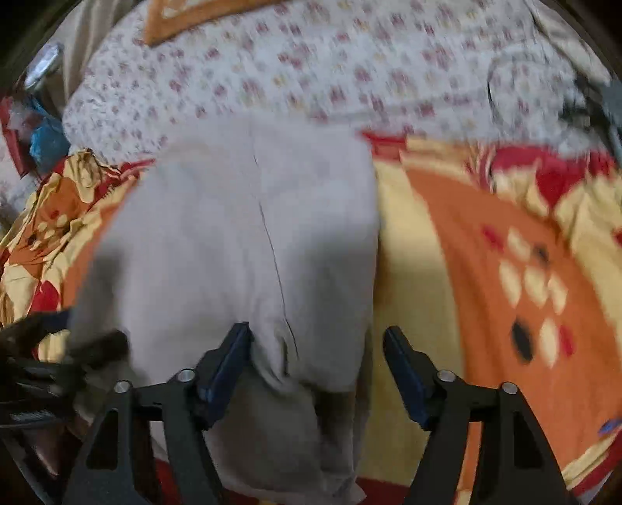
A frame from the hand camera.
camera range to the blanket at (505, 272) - 15.6 cm.
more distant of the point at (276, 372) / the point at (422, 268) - The point at (422, 268).
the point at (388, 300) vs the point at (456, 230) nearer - The point at (388, 300).
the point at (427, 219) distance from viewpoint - 20.1 cm.
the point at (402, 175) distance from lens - 26.4 cm.
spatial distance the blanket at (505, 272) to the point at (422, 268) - 8.2 cm.
